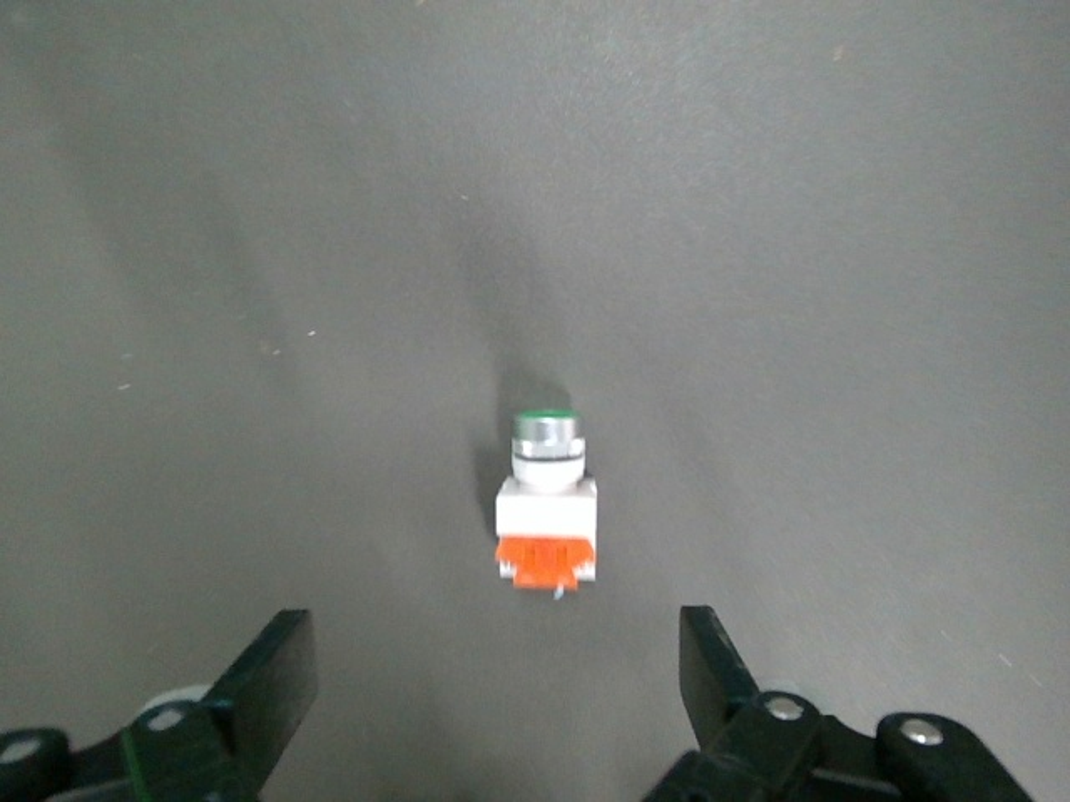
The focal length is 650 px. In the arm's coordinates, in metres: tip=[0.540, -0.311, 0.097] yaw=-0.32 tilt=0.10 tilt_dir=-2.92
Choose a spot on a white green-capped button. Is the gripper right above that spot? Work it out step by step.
White green-capped button: pixel (547, 495)
Going straight down, the gripper lands at: (529, 548)
Error right in the picture: about 0.007 m
Error up in the picture: about 0.020 m
Picture right, in the arm's axes = (cos(yaw), sin(yaw)) = (cos(-0.32), sin(-0.32)) = (0.949, -0.315)
Picture up, in the arm's axes = (-sin(yaw), cos(yaw)) = (0.315, 0.949)
Move = error right * picture right + error up * picture up = 0.007 * (0.949, -0.315) + 0.020 * (0.315, 0.949) = (0.013, 0.017) m
New position = tip + move = (0.540, -0.311) + (0.013, 0.017) = (0.553, -0.294) m
Length of the move = sqrt(0.013^2 + 0.017^2) = 0.021 m
Lined up (within 0.02 m)? 0.021 >= 0.02, so no
